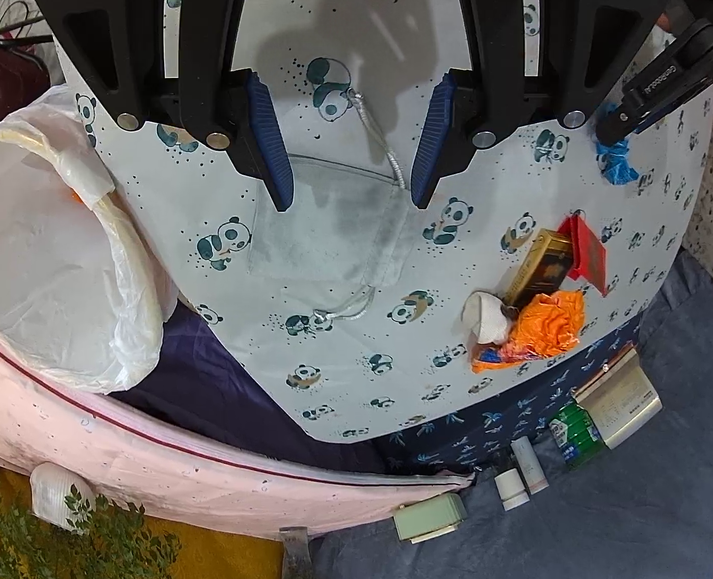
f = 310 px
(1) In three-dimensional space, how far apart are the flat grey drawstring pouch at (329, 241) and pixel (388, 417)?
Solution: I get 0.274 m.
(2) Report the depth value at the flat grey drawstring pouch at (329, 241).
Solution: Looks like 0.190 m.
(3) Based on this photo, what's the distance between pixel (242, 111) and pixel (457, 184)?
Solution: It's about 0.147 m.
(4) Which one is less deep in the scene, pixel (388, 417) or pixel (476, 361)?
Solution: Pixel (476, 361), I think.
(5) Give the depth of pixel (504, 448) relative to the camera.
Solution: Approximately 0.838 m.
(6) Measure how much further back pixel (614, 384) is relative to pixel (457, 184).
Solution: Around 0.459 m, I think.
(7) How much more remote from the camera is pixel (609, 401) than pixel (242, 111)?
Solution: Something like 0.589 m.
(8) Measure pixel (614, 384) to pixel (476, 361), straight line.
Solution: About 0.727 m apart.
